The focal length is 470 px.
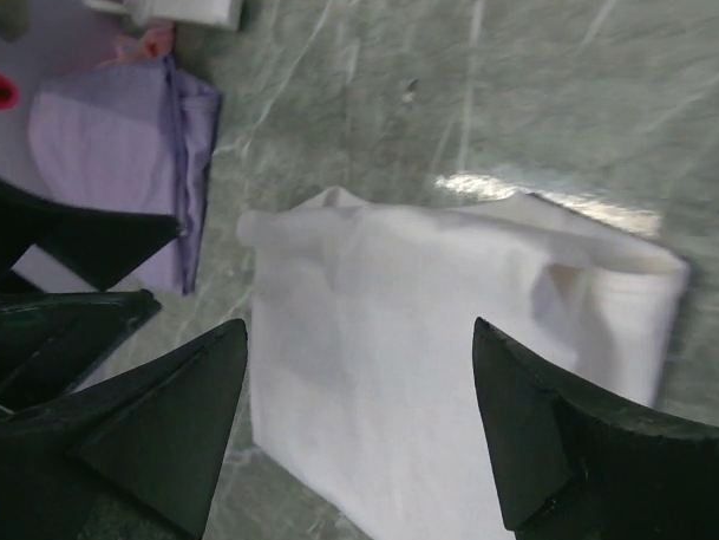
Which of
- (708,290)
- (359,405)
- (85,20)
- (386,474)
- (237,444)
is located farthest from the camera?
(85,20)

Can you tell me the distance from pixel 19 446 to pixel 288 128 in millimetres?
359

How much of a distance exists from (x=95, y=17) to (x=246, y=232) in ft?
1.347

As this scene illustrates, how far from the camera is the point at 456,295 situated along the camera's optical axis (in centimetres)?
25.6

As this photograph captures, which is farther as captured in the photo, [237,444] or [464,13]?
[237,444]

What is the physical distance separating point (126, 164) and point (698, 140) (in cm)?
51.1

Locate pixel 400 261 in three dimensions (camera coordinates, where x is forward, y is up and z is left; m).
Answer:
(0.282, 0.005, -0.025)

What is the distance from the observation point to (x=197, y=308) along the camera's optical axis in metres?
0.510

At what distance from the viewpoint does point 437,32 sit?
11.12 inches

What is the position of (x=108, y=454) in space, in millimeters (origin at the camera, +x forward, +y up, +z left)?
(73, -29, 39)

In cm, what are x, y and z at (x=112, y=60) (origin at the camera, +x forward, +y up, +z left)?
(52.1, 23.2, 27.4)

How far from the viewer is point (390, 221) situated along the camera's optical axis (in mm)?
283

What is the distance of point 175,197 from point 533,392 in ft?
1.495

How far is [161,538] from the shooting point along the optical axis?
0.091 meters

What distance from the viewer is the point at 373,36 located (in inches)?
12.52

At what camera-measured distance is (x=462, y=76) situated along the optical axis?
10.72 inches

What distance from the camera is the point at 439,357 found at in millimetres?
273

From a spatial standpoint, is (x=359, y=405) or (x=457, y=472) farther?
(x=359, y=405)

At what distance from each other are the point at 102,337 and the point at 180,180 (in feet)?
0.930

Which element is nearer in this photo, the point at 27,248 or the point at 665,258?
the point at 665,258

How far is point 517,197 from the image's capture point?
253mm

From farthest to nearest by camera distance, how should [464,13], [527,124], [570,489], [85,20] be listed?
[85,20] > [464,13] > [527,124] > [570,489]

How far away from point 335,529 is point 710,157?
35.8cm
